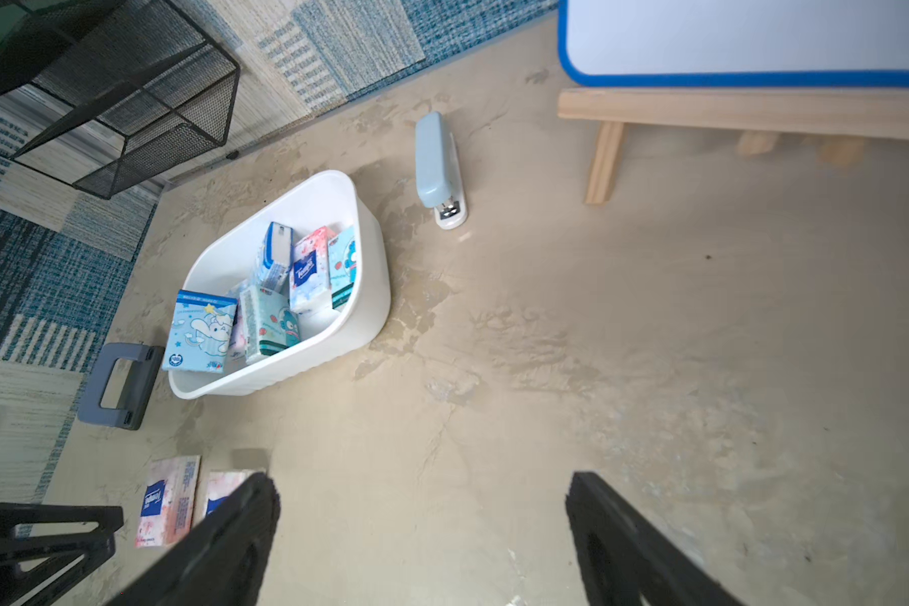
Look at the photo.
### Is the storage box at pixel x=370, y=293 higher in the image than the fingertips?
Yes.

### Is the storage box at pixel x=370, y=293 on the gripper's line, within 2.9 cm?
no

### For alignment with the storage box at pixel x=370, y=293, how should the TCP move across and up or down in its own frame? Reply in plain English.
The in-plane displacement from the gripper axis to the storage box at pixel x=370, y=293 amounts to 4 cm to the left and 3 cm down.

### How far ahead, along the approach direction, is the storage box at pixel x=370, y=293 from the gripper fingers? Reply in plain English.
Only counting the approach direction, the storage box at pixel x=370, y=293 is forward of the fingertip plane by 19 cm.

